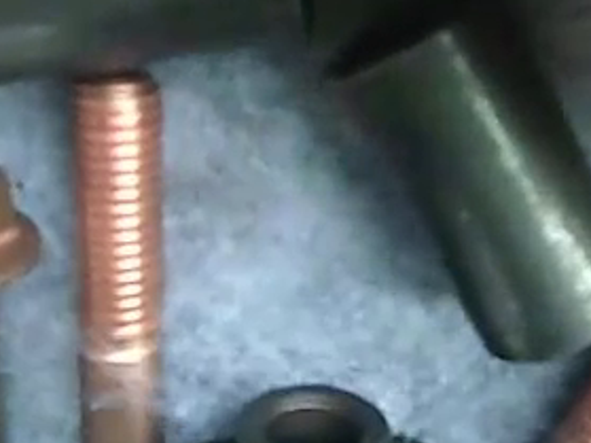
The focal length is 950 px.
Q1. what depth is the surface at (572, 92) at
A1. About 9.6 cm

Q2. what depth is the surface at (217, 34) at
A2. About 8.3 cm

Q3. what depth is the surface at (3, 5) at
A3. About 8.2 cm

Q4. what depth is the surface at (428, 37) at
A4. About 8.1 cm

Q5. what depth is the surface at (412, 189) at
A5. About 8.9 cm

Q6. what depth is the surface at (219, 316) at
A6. About 11.0 cm

